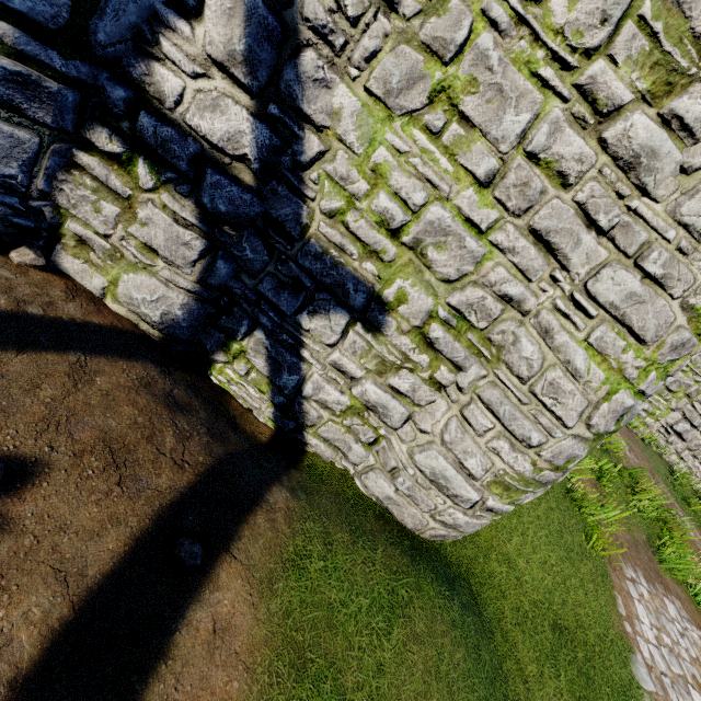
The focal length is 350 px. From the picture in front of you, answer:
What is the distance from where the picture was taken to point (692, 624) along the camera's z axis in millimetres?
6355

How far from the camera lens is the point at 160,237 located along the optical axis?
3209 mm

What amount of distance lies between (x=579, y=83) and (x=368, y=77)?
1581 mm

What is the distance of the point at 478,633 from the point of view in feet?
11.7

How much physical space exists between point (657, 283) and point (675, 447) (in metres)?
14.7

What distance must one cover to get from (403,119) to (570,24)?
1.26 meters

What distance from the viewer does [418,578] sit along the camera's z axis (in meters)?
3.33

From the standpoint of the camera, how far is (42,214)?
3.19m

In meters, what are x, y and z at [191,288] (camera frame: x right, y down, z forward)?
(-1.58, -0.61, 3.48)

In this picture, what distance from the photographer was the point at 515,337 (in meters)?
3.24

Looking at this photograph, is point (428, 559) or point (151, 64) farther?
point (428, 559)

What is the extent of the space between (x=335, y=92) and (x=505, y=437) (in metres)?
3.38

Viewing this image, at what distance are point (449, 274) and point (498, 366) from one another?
1.00m

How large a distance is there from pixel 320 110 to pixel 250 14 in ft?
2.46

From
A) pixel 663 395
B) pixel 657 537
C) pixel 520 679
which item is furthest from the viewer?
pixel 663 395

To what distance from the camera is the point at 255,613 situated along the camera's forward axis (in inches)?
90.4

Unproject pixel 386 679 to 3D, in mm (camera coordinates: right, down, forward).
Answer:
(257, 2375, 2529)

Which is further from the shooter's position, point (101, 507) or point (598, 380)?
point (598, 380)

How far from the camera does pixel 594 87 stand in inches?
102

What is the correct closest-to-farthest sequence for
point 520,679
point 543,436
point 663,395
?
point 543,436
point 520,679
point 663,395

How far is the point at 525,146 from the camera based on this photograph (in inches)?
109

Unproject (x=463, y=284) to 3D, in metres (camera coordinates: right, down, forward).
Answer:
(1.04, -0.61, 3.23)
